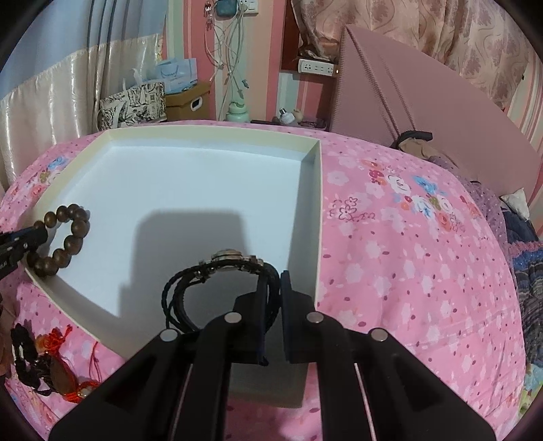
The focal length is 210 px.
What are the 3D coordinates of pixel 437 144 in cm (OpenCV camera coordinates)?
(76.5, -36.3, 68.6)

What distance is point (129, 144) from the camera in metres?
0.240

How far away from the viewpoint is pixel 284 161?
0.777 ft

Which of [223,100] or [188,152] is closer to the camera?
[188,152]

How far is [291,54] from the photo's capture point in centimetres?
64.4

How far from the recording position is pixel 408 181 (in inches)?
8.87

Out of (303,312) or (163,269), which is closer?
(303,312)

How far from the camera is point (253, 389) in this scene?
0.093m

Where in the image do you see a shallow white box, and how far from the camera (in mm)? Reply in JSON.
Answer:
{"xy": [317, 217], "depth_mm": 144}

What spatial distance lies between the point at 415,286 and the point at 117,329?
23.1cm

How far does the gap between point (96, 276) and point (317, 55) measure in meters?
0.954

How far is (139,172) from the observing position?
0.698ft

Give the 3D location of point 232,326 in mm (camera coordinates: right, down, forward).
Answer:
(-15, 40, 72)

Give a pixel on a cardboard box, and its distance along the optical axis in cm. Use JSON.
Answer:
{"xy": [184, 106], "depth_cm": 63.2}

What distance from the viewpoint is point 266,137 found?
0.745 feet

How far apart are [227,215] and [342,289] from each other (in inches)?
4.42

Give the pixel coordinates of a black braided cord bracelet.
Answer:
(190,282)

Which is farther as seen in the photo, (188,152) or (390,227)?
(188,152)

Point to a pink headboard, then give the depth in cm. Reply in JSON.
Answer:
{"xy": [424, 98], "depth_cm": 58.2}

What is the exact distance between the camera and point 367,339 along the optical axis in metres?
0.063

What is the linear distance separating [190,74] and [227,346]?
0.988 meters
